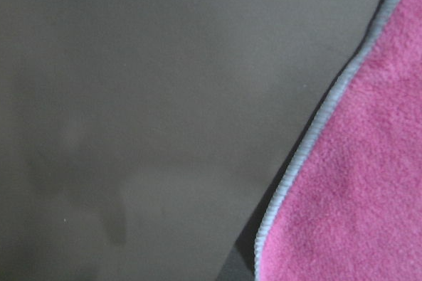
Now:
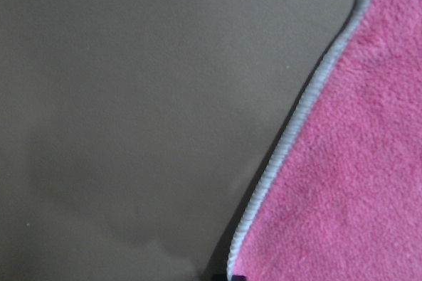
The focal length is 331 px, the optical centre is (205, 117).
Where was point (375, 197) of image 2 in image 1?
[382, 207]
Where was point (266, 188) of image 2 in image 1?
[283, 195]
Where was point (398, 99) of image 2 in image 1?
[405, 118]
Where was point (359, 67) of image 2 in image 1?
[370, 89]
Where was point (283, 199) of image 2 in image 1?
[297, 206]
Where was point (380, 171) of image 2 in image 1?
[387, 183]
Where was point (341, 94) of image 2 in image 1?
[353, 113]
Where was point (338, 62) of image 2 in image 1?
[351, 84]
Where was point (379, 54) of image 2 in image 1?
[389, 77]
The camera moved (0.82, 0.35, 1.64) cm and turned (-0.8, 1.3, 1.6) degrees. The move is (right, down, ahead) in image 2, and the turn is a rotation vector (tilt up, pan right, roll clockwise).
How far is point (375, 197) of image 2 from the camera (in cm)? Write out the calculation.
Match in image 1: (382, 207)
Lens distortion: small
Corrected for the turn = (382, 207) rotated by (0.8, -1.3, -1.6) degrees = (374, 196)
Shift in x = 374 − 375 = -1 px, too small to triangulate
Depth by eye ≈ 15.3 cm
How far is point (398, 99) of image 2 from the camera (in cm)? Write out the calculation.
Match in image 1: (405, 118)
Lens distortion: small
Corrected for the turn = (405, 118) rotated by (0.8, -1.3, -1.6) degrees = (395, 108)
Shift in y = 108 − 99 = 9 px, too small to triangulate
Depth by eye ≈ 14.7 cm
